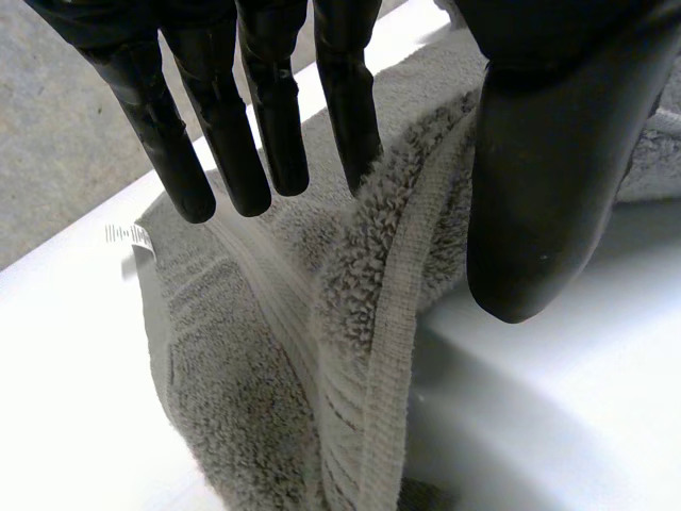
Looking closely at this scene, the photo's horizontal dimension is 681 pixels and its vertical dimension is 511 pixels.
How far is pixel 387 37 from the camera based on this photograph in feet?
2.07

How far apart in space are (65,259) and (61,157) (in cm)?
16.3

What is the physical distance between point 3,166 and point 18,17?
17.7 centimetres

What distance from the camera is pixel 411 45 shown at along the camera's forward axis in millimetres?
577

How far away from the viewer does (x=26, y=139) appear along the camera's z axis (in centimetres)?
52.5

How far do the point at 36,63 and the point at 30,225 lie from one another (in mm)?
206

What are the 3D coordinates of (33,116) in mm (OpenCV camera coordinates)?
(-388, -180, 522)

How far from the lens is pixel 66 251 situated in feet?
1.63

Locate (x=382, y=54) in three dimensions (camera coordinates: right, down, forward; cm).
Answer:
(5.8, -28.9, 58.9)

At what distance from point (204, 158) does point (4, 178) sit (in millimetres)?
251

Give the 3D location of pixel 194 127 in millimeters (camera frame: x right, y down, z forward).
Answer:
(-221, -198, 623)

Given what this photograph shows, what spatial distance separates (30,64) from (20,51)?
0.58 inches

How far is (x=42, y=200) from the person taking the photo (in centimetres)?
55.6

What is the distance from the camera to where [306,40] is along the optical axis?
2.202ft

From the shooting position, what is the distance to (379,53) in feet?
1.95

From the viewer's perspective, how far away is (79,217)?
585 millimetres

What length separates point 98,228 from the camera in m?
0.52
